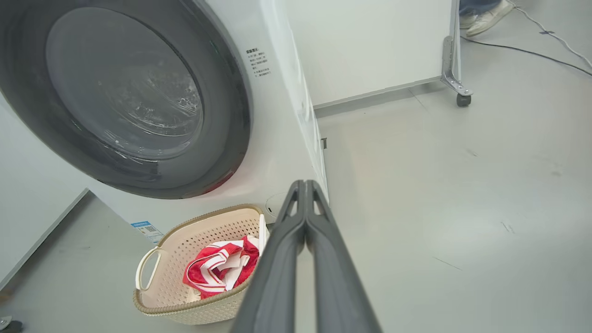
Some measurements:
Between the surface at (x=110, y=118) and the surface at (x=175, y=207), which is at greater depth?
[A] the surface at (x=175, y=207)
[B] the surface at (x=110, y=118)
A

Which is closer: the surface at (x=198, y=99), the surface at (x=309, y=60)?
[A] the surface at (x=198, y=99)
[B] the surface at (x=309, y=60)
A

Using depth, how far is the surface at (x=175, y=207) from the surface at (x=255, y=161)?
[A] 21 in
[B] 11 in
B

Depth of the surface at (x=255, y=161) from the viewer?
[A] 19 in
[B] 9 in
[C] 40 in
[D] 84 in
A

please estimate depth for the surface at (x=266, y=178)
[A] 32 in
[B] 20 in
B

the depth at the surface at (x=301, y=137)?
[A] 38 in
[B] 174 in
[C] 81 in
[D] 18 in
D

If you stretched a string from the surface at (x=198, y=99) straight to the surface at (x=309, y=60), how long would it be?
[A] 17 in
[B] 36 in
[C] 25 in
C

